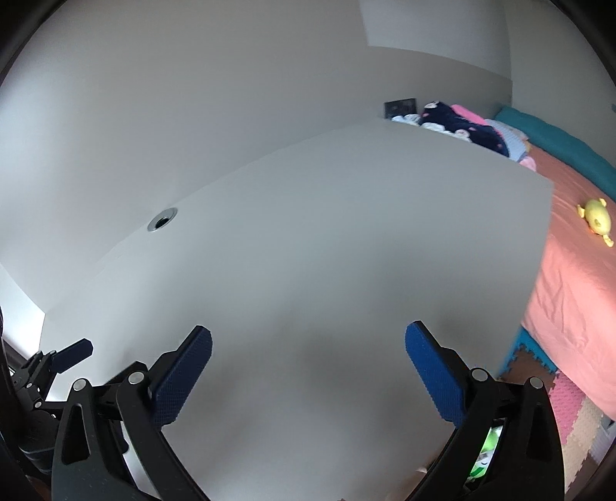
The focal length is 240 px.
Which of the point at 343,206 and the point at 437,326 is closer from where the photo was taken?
the point at 437,326

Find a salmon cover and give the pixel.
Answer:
(570, 278)

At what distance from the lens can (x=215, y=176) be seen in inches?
16.35

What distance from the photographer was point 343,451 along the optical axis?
111 millimetres

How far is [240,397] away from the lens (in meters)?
0.146

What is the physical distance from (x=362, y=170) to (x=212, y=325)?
294 millimetres

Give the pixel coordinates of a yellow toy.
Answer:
(597, 220)

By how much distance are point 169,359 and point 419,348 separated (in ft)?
0.351

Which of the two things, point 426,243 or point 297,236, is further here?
point 297,236

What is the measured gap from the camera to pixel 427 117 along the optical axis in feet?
1.901

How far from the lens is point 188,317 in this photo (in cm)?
20.5

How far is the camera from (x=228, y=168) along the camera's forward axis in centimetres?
42.3

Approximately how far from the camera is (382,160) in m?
0.352

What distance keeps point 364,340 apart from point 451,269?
0.105m

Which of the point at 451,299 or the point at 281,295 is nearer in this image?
the point at 451,299

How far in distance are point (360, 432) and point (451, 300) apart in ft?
0.408

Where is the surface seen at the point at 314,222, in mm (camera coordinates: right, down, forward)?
(8, -43, 267)

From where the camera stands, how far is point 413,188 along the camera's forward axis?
0.283 meters

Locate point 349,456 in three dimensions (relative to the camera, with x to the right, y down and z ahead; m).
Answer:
(0.026, 0.122, 0.107)
